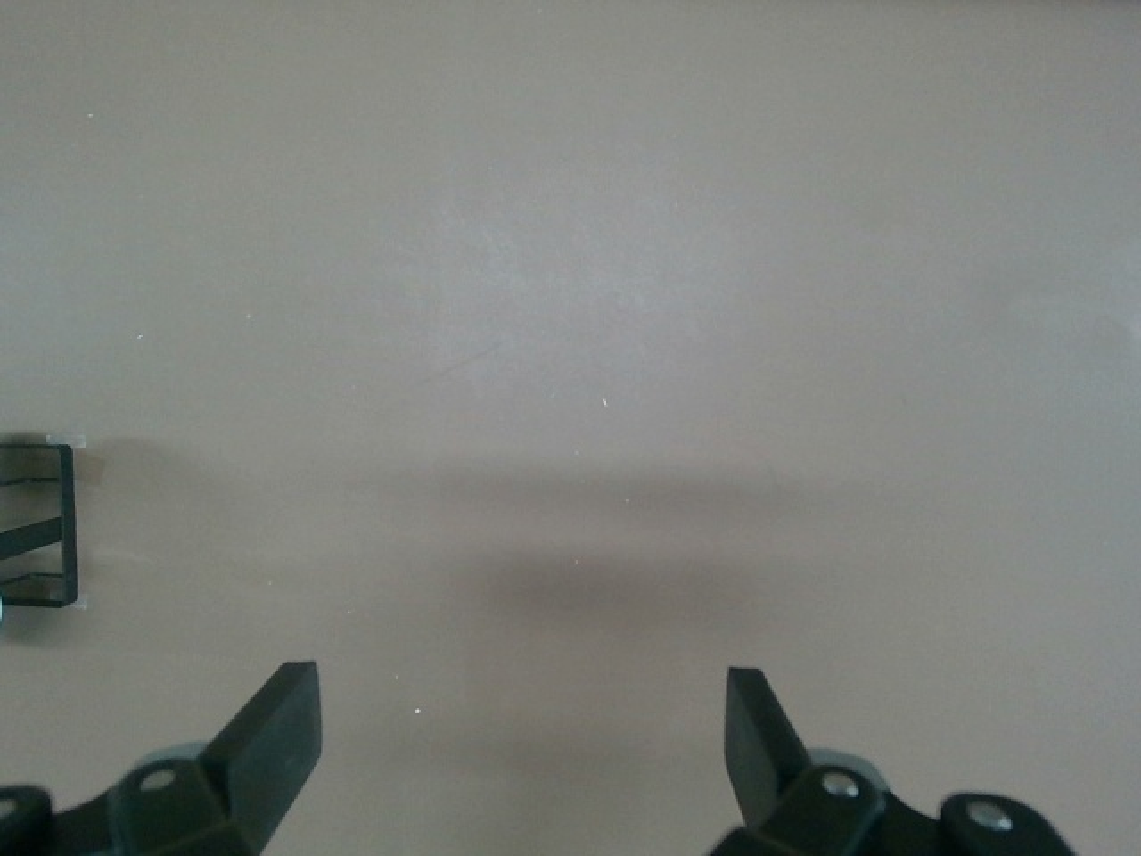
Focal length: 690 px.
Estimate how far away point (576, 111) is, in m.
0.519
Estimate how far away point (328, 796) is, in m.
0.577
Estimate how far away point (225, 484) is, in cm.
55.0
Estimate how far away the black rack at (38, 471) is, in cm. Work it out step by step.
Actual size ≈ 13.1 cm
Edge pixels: (39, 444), (39, 605)
Size in pixels = 605 − 444 = 161 px
Distance = focal length × actual size ÷ size in pixels = 690 × 13.1 ÷ 161 = 56.1 cm
